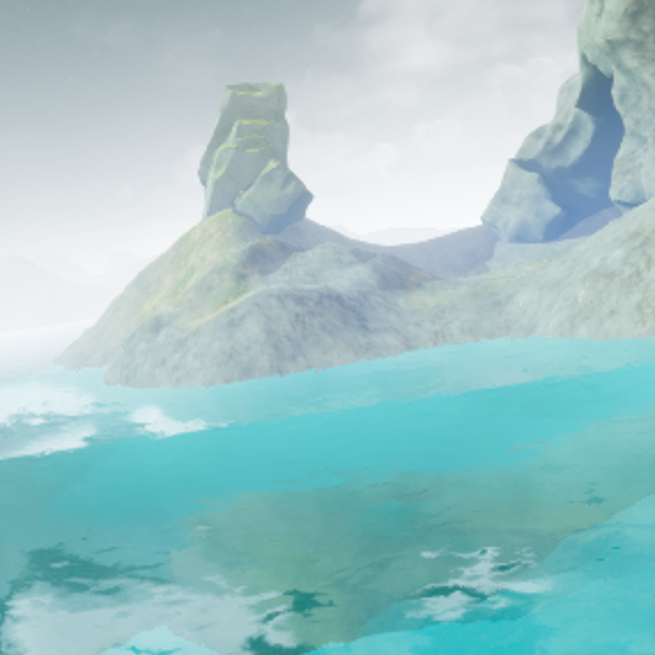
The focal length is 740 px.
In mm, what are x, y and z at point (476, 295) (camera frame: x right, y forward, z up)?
(8427, 46785, 2179)

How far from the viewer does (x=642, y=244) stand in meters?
40.4

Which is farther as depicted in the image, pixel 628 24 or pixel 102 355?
pixel 102 355

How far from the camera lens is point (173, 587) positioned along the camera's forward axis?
3033cm

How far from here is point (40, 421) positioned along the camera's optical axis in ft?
193

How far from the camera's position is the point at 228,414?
128ft

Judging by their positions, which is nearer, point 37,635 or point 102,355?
point 37,635

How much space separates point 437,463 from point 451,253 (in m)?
41.7

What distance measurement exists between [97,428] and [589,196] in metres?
46.9

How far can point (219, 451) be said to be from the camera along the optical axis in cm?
3679

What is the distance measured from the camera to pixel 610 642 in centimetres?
1204

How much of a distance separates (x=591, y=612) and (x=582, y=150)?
200 ft

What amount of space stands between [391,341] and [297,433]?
10.5 metres

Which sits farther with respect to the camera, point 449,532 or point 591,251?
point 591,251

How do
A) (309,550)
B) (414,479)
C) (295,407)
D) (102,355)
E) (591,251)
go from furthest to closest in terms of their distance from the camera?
1. (102,355)
2. (591,251)
3. (295,407)
4. (414,479)
5. (309,550)

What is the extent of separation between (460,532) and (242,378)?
51.9 feet

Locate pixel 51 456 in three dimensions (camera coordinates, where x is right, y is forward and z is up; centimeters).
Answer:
(-1759, 4549, -816)

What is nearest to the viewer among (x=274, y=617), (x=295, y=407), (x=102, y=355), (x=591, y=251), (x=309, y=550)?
(x=274, y=617)

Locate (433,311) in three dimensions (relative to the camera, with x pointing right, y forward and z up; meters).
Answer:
(5.91, 46.82, 1.20)

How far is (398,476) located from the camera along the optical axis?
3391cm

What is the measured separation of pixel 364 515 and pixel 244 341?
52.5 feet

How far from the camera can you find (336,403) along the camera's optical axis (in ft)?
124

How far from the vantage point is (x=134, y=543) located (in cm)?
3218
